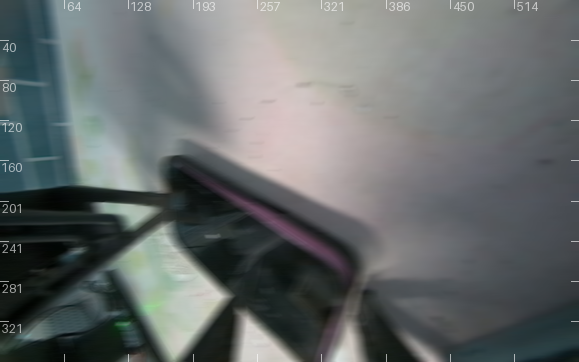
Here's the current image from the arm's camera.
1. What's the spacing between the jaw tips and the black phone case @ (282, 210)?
4.3 centimeters
